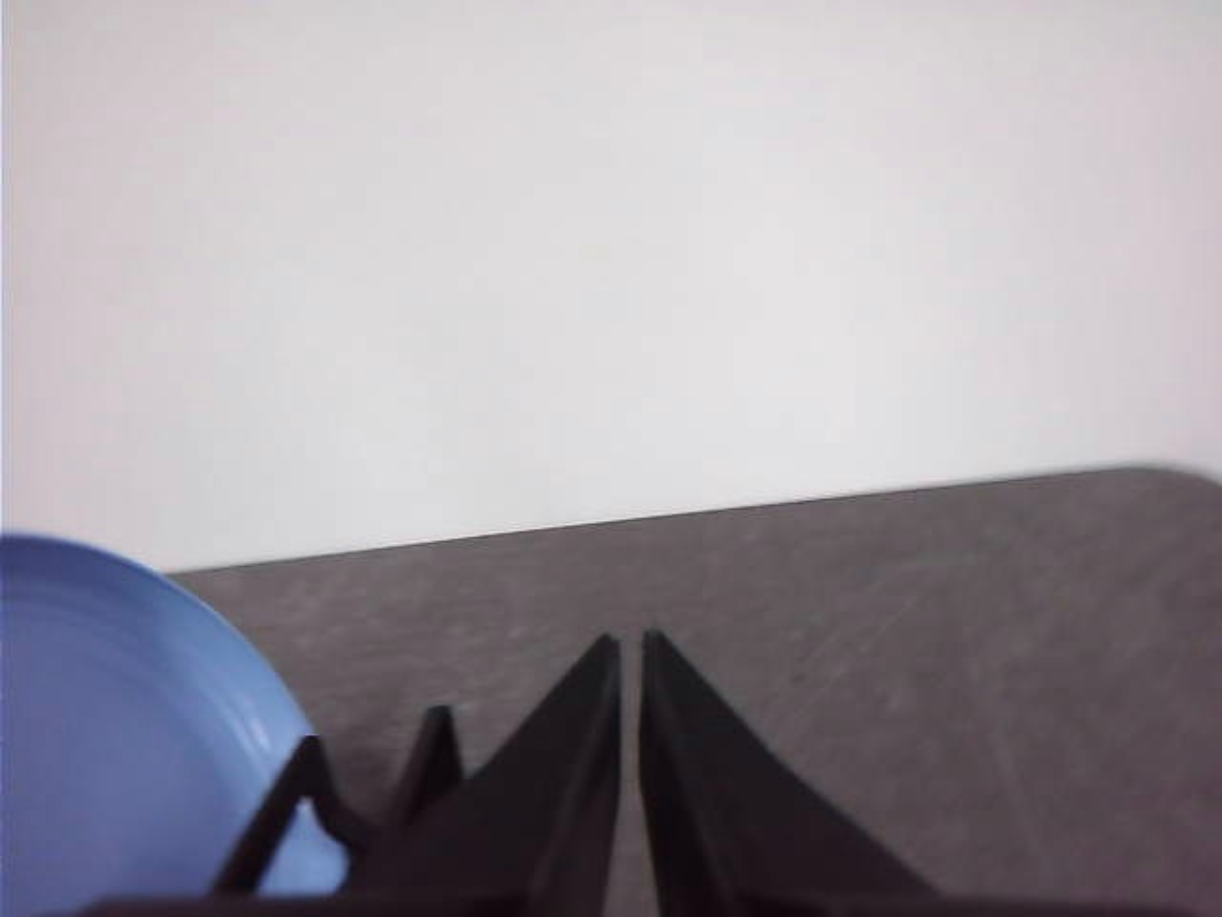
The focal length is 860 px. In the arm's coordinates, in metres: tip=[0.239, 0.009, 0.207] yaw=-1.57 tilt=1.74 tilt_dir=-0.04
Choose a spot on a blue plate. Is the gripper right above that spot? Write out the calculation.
Blue plate: pixel (115, 726)
Where the gripper would land: below the picture
Error right in the picture ≈ -0.214 m
Error up in the picture ≈ 0.193 m
Picture right, in the arm's axes = (cos(yaw), sin(yaw)) = (cos(-1.57), sin(-1.57)) = (0.001, -1.000)
Picture up, in the arm's axes = (-sin(yaw), cos(yaw)) = (1.000, 0.001)
Move = error right × picture right + error up × picture up = -0.214 × (0.001, -1.000) + 0.193 × (1.000, 0.001) = (0.193, 0.214) m
New position = tip + move = (0.239, 0.009) + (0.193, 0.214) = (0.432, 0.223) m
Distance to move = √(0.193² + 0.214²) = 0.288 m
Lined up (within 0.02 m)? 0.288 ≥ 0.02, so no
